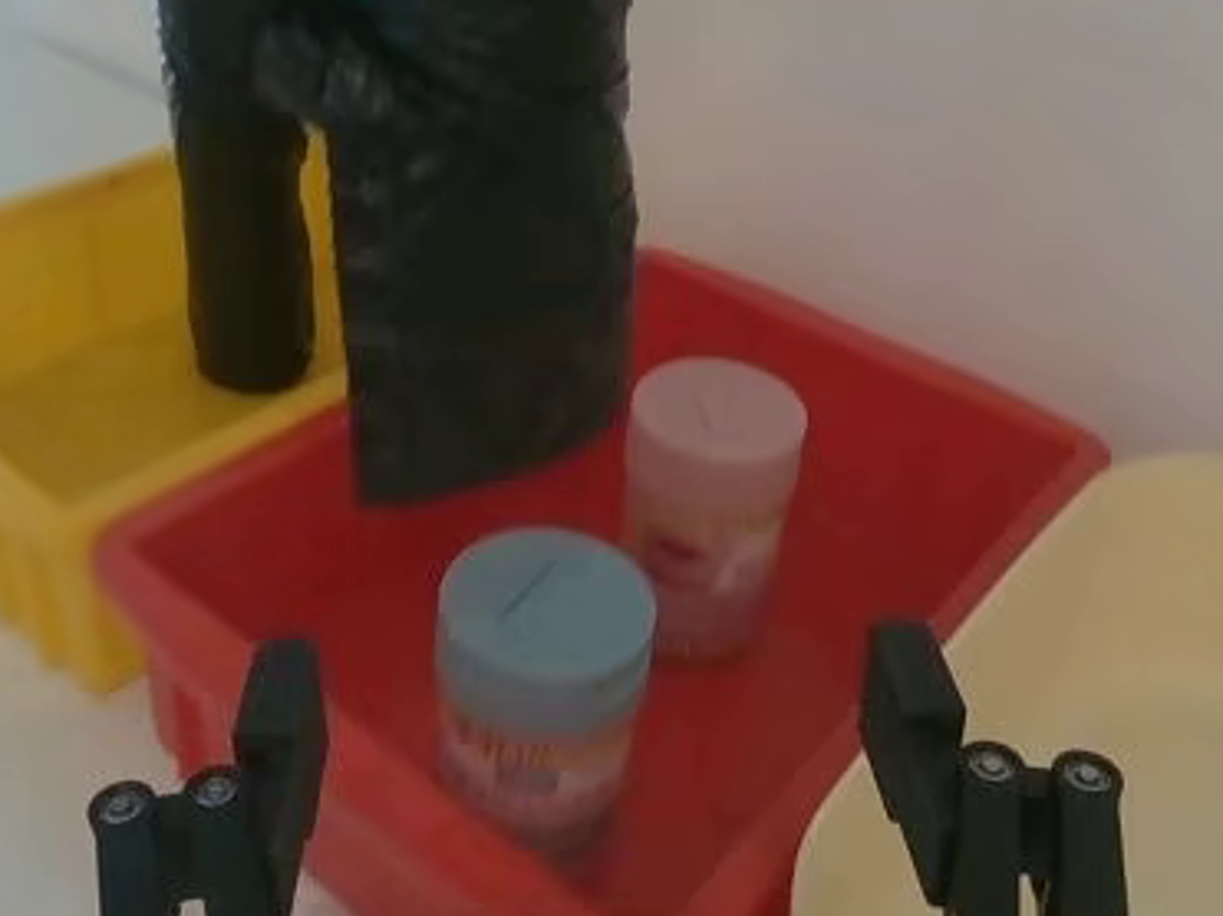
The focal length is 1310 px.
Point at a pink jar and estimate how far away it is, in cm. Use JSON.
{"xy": [716, 433], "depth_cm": 35.7}
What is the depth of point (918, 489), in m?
0.424
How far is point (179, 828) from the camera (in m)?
0.143
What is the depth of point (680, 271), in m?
0.459
